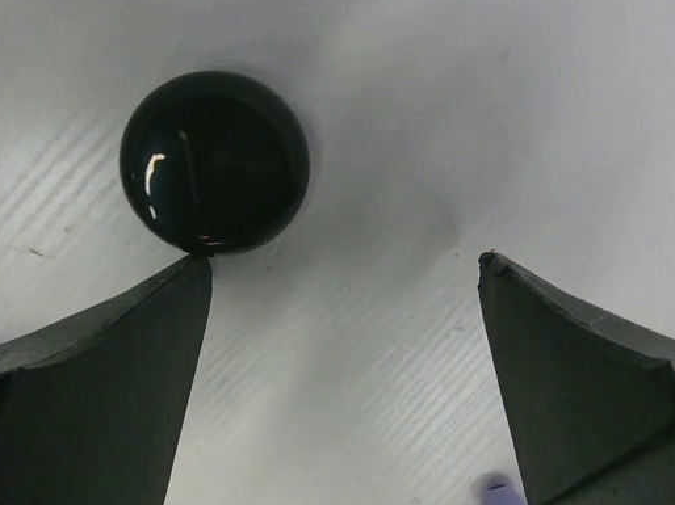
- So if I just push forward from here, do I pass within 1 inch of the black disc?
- no
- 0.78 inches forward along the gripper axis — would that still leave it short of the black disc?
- no
